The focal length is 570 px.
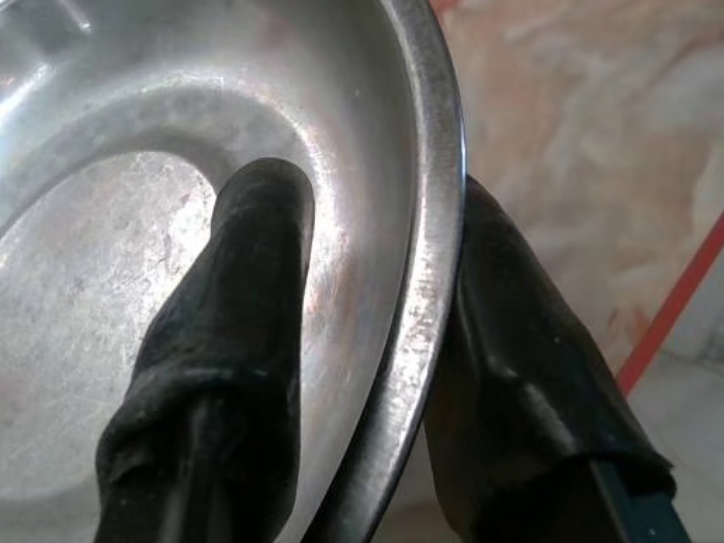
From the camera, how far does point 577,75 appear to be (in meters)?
0.22

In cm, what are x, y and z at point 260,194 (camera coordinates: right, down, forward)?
(-1.5, -1.1, 8.2)

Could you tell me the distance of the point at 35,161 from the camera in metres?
0.17

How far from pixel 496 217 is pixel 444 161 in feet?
0.04

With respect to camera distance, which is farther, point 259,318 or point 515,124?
point 515,124

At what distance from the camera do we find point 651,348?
151mm

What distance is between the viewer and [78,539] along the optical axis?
0.11 meters

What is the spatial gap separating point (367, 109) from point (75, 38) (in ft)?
0.36

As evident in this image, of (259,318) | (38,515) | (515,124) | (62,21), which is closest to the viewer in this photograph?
(259,318)

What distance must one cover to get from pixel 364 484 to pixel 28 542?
9.3 centimetres

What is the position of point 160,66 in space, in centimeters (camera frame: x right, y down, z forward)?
(-5.9, -6.0, 16.3)

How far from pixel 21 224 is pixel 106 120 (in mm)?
40

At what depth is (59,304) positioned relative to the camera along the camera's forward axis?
5.47 inches

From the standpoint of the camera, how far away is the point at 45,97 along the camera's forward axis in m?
0.17

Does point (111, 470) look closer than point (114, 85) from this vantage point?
Yes

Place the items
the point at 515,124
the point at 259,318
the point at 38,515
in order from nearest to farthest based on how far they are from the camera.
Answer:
1. the point at 259,318
2. the point at 38,515
3. the point at 515,124

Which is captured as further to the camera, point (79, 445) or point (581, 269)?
point (581, 269)

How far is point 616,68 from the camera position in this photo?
0.21m

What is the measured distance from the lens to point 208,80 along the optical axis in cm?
15.4

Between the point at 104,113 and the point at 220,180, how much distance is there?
6.1 cm

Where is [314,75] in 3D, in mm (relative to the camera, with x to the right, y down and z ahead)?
(-11, -46, 131)

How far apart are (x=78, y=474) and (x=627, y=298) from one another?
0.464 feet

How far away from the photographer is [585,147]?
194mm
